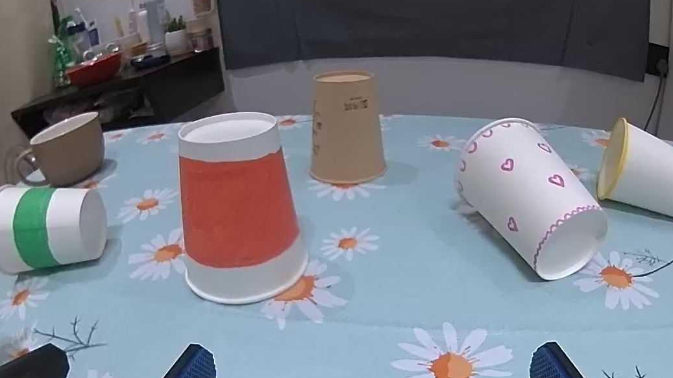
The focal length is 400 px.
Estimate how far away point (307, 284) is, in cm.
23.0
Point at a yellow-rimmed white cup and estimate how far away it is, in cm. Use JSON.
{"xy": [655, 179], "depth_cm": 25.1}
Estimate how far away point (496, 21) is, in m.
0.833
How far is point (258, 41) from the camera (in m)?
0.966
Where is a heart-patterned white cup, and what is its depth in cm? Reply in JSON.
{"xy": [531, 200], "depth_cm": 20.8}
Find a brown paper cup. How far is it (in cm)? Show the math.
Position in the image: (344, 135)
Endpoints: (312, 129), (380, 129)
Apparent size = 380 − 312 = 68 px
True size ≈ 5.7 cm
Depth = focal length × true size ÷ apparent size = 400 × 5.7 ÷ 68 = 33.5 cm
